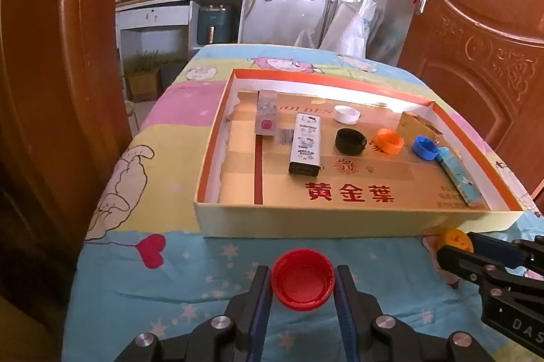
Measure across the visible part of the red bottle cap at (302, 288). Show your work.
Real size ≈ 3.0 cm
Endpoints: (302, 248), (302, 312)
Size in the image = 312 - 248 = 64 px
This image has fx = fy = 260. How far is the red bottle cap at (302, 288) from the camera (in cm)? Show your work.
Distance from the camera = focal length × real size / size in the image = 260 × 3.0 / 64 = 12.2 cm
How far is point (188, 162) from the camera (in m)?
0.196
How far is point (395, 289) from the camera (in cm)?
15.6
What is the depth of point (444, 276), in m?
0.168
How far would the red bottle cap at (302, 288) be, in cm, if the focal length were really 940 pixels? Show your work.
Distance from the camera = focal length × real size / size in the image = 940 × 3.0 / 64 = 44.1 cm
